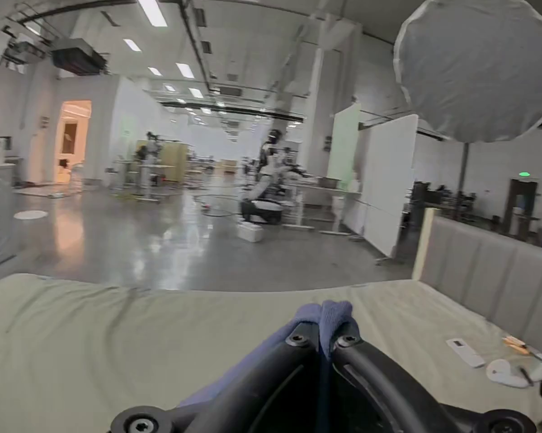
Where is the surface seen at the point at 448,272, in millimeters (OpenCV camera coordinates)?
(781, 262, 947)

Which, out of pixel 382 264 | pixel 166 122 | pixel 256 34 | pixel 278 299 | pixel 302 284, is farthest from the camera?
pixel 166 122

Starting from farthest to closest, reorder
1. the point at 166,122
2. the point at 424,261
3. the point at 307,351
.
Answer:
the point at 166,122 → the point at 424,261 → the point at 307,351

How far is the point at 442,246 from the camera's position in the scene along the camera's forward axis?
39.27 inches

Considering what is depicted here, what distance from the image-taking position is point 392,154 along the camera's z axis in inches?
113.93

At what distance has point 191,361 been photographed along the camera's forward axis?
58.5 centimetres

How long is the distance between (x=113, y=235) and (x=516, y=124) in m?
3.955

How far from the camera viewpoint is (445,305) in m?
0.882

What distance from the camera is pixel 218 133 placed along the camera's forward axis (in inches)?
269.76

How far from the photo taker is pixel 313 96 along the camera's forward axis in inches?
221.09

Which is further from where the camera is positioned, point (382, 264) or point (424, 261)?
point (382, 264)

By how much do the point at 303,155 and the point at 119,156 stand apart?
4778mm

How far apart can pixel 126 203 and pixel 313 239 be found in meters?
3.699

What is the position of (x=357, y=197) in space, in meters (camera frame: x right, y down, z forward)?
(1.368, -0.303, 3.909)

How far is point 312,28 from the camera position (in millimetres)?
5222

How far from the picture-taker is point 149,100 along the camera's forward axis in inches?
261.39

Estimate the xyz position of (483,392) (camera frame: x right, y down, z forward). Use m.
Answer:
(0.522, 0.480, 0.403)

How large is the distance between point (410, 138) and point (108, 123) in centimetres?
668.1

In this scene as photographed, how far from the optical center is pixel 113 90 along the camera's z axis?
5.457 m

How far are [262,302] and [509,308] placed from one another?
94.0 cm

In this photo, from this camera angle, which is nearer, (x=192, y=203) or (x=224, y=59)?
(x=192, y=203)

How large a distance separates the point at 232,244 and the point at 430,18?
9.570ft

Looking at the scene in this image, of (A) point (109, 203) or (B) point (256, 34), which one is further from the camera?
(B) point (256, 34)
